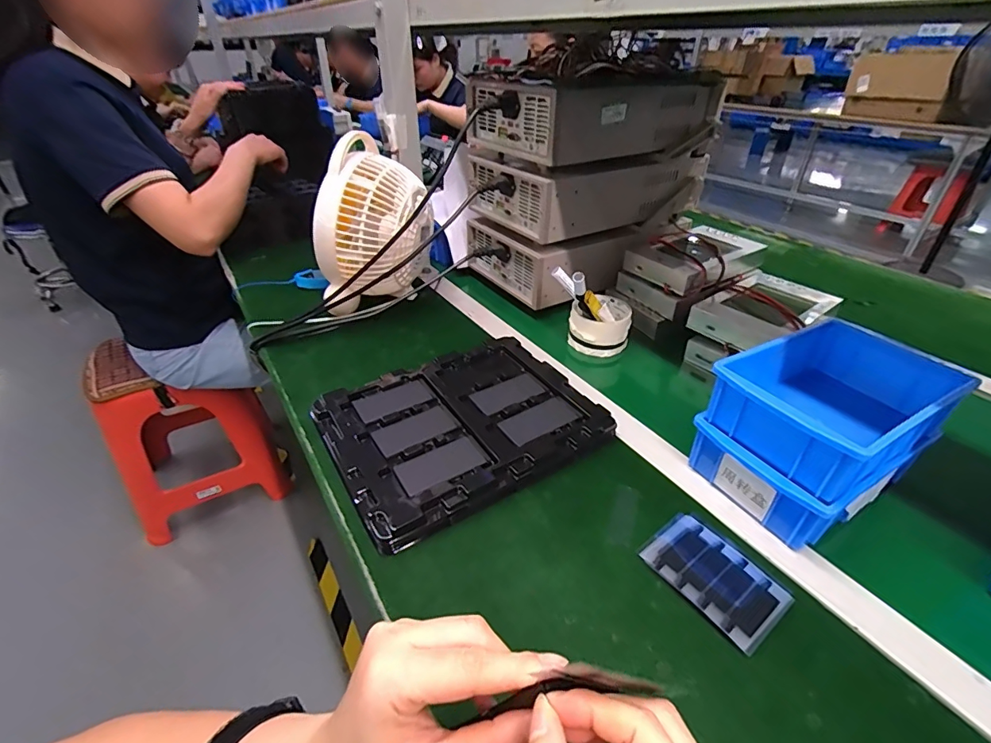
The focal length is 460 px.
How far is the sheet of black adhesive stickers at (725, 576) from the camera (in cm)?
38.2
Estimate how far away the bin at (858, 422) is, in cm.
43.3
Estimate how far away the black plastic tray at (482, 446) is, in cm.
51.5
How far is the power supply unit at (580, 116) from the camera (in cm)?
70.0
